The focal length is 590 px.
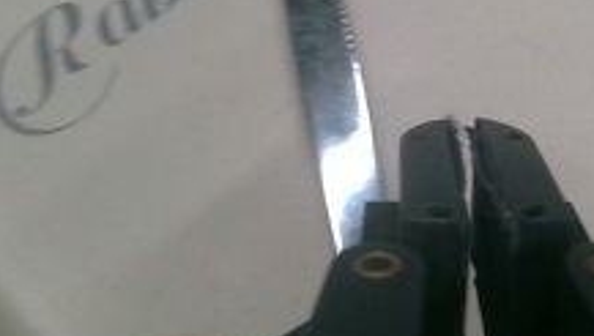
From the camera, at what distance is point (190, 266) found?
13.8cm

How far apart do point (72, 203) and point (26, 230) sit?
11 millimetres

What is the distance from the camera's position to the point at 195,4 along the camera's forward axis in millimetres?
162

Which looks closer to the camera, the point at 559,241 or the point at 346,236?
the point at 559,241

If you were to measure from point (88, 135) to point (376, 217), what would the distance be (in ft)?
0.30

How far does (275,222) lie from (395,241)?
0.209 ft

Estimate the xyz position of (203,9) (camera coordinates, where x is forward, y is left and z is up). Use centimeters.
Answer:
(16.1, 2.4, 4.2)

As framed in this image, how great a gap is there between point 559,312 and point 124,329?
0.10 meters

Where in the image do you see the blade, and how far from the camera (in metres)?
(321, 56), 0.154 metres

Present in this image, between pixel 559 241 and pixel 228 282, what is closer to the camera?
pixel 559 241

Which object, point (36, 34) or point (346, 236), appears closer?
point (346, 236)

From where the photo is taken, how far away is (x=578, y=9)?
15.4cm

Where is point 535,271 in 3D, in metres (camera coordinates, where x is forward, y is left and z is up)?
(0.073, -0.031, -0.013)

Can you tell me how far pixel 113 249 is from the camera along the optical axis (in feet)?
0.46

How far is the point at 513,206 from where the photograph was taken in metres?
0.08

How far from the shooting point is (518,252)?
73 mm

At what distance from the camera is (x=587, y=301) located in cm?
6.1

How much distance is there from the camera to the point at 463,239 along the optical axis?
74mm
